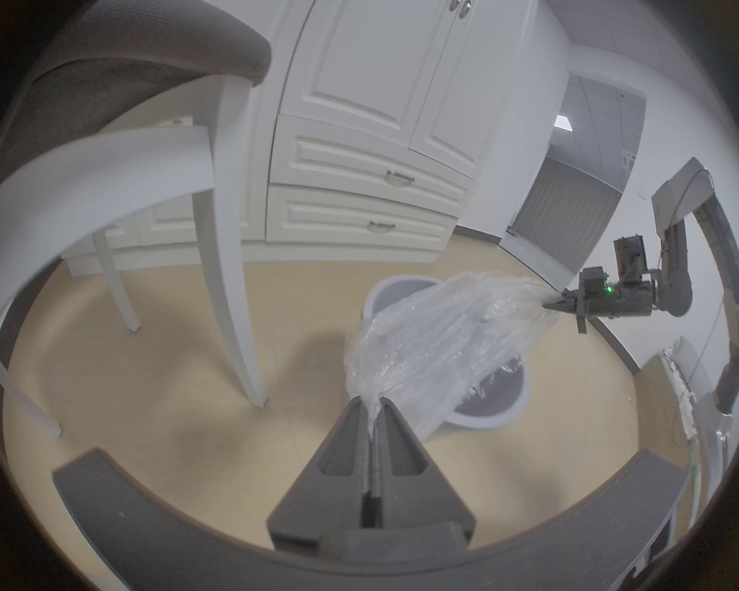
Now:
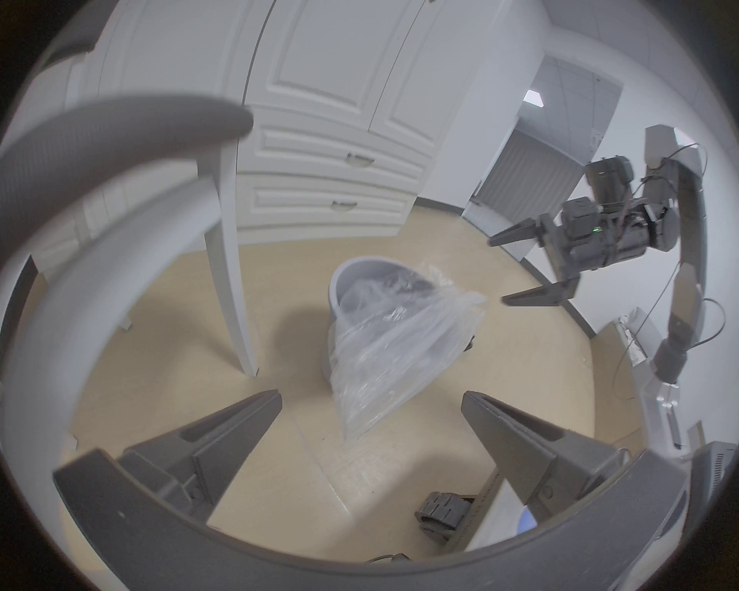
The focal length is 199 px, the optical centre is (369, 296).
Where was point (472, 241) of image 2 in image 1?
[510, 270]
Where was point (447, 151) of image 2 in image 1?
[484, 177]
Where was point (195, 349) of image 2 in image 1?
[201, 365]
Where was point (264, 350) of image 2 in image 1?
[278, 378]
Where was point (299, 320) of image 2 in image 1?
[323, 347]
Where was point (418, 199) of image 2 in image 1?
[457, 227]
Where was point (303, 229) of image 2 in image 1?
[337, 250]
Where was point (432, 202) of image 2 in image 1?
[471, 231]
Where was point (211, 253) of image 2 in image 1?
[203, 240]
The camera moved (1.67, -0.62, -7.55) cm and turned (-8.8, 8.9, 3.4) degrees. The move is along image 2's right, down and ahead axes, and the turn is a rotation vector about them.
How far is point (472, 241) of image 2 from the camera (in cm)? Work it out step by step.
Same point in image 1: (510, 270)
Lens distortion: too large to triangulate
Estimated depth ≈ 163.2 cm
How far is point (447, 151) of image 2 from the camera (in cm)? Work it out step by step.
Same point in image 1: (484, 177)
Lens distortion: too large to triangulate
Estimated depth ≈ 141.5 cm
